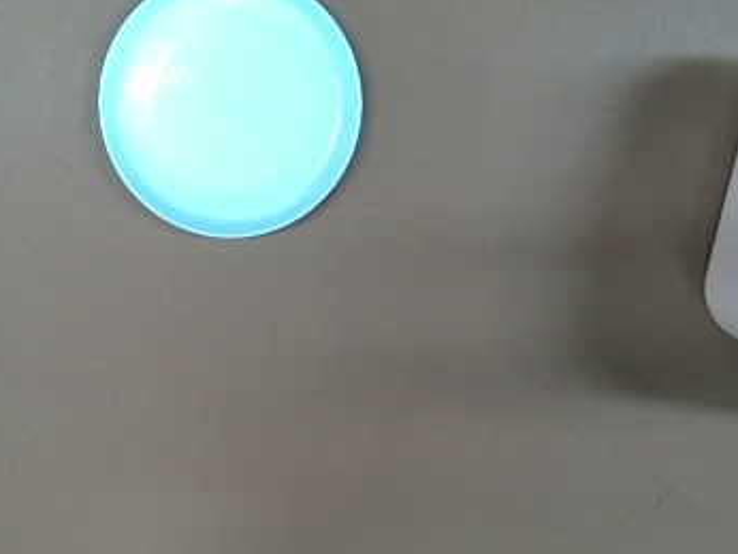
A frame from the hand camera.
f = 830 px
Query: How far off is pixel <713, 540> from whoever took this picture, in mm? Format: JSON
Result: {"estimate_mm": 699}
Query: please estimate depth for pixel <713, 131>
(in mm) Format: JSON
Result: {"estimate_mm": 639}
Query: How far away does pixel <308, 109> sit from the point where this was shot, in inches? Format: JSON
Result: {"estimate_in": 23.4}
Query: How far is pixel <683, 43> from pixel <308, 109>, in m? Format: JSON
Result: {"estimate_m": 0.272}
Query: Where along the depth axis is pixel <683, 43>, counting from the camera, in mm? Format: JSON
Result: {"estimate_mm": 626}
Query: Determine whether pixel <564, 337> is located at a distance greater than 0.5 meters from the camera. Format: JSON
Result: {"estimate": true}
